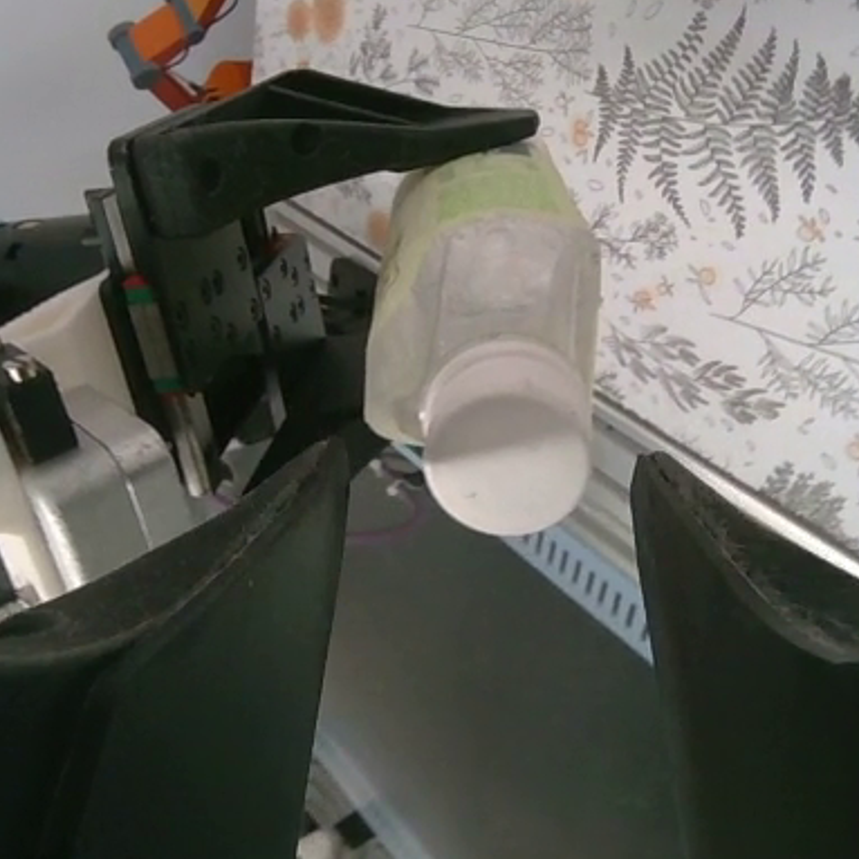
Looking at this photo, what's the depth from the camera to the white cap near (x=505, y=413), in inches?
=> Roughly 5.8 in.
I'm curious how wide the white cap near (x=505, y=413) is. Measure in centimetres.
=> Looks like 2.7 cm.
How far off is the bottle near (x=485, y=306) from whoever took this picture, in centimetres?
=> The depth is 17.3 cm.
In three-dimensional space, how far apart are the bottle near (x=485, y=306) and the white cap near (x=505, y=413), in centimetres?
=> Close to 3.2 cm.
